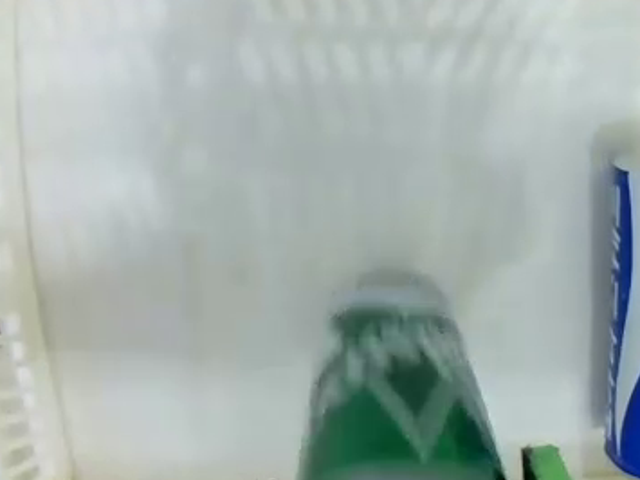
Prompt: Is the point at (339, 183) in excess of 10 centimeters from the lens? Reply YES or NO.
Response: YES

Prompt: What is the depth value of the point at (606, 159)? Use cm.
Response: Around 23.6 centimeters.

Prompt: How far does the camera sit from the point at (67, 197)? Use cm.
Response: Around 24.2 centimeters.

